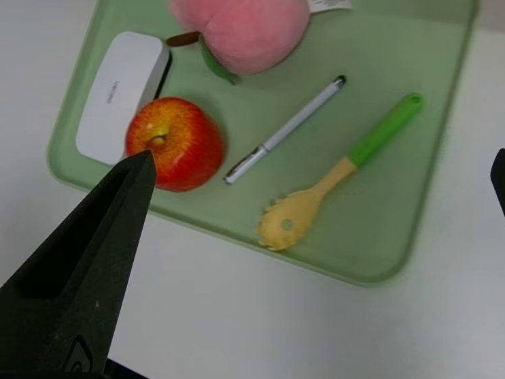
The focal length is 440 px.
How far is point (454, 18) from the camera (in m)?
0.367
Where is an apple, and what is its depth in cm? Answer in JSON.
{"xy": [175, 142], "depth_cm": 34.9}
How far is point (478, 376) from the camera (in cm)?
31.9
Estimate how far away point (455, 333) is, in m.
0.328
